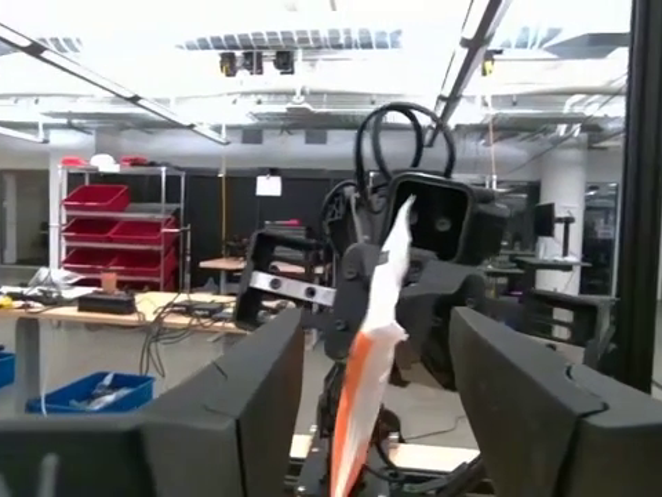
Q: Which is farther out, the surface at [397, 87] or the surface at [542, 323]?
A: The surface at [397, 87].
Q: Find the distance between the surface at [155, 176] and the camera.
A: Roughly 4.91 metres.
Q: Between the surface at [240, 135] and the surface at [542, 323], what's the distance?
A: Roughly 5.25 metres.
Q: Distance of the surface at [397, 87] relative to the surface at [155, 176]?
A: Roughly 2.75 metres.
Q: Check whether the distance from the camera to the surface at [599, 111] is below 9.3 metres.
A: Yep.
